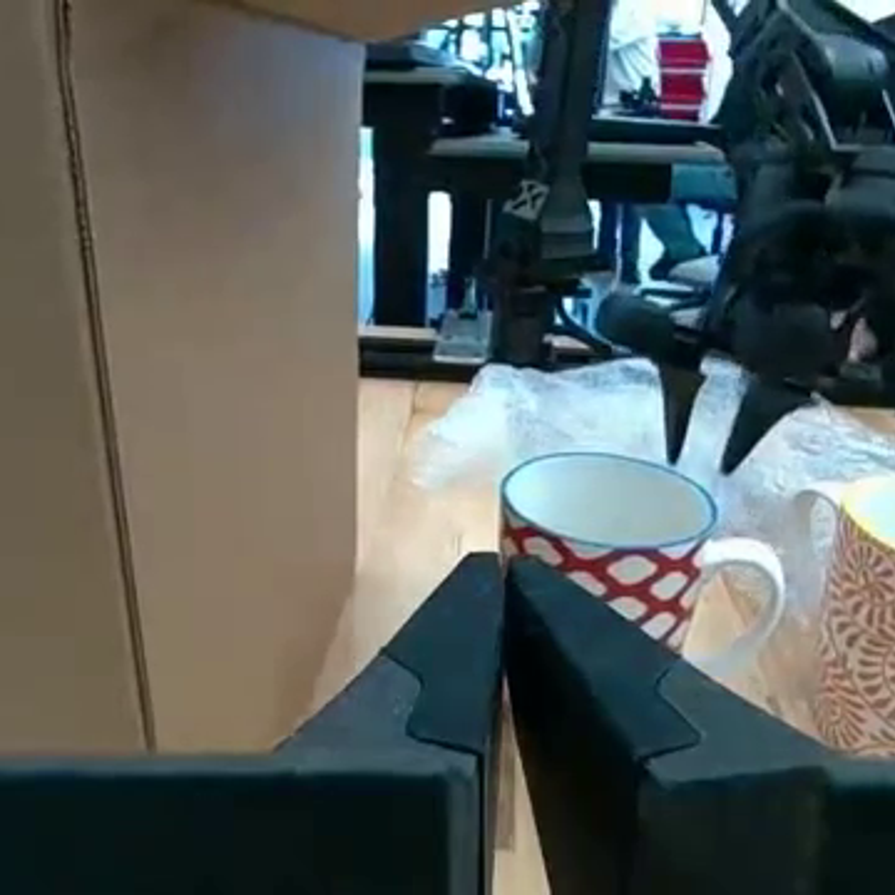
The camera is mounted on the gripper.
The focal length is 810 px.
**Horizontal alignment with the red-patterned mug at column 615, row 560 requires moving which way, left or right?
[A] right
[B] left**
A

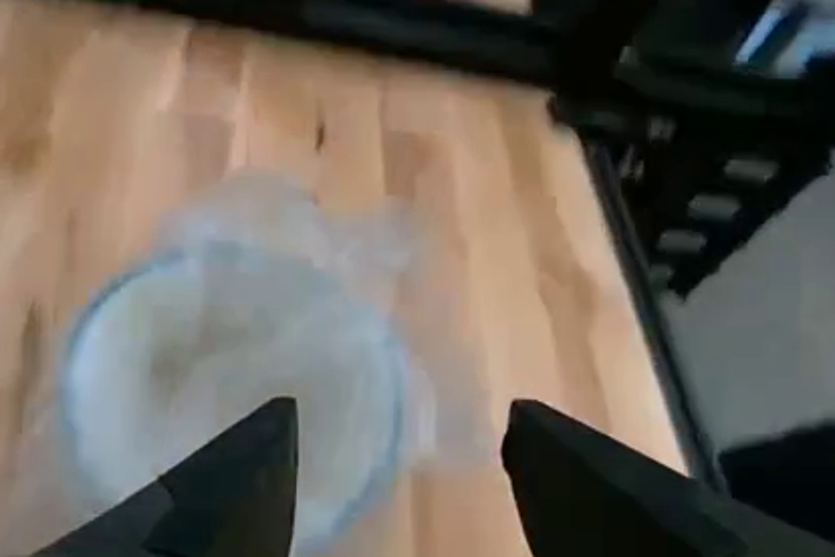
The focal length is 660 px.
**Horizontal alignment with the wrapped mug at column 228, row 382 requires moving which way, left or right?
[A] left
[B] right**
A

